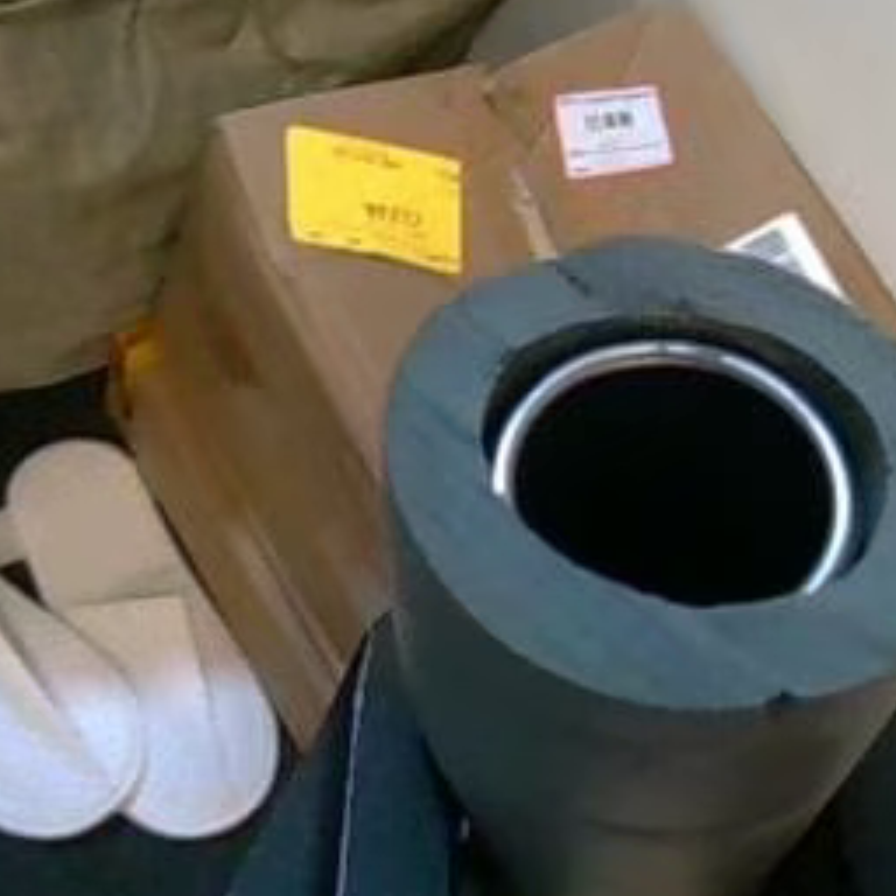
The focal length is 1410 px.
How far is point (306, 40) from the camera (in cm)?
75.1
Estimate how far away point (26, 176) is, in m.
0.712
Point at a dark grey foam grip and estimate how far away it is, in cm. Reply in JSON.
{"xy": [638, 743], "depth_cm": 6.3}
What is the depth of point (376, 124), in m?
0.722
